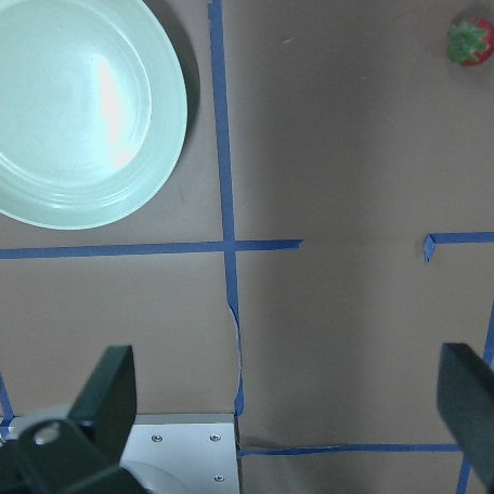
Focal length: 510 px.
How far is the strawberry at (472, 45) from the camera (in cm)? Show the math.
Real size ≈ 3.0 cm
Endpoints: (472, 18), (472, 65)
Size in pixels = 65 − 18 = 47 px
Distance = focal length × real size ÷ size in pixels = 510 × 3.0 ÷ 47 = 32.6 cm
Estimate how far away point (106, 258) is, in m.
0.442
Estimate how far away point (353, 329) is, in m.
0.469
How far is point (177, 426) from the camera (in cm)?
51.0
